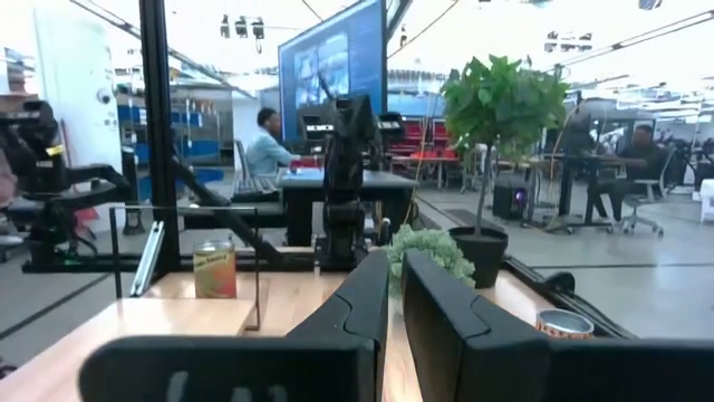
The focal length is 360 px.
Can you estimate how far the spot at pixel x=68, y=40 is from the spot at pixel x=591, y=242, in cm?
About 535.7 cm, straight-line.

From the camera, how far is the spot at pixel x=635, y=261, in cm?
It's roughly 323.4 cm from the lens.

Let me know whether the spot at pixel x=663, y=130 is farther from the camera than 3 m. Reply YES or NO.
YES

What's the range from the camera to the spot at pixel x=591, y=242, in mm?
Close to 3716 mm.

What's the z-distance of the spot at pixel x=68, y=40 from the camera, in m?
That's 3.246 m.

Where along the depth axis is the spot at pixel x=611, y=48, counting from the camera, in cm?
I'd estimate 411.3 cm.

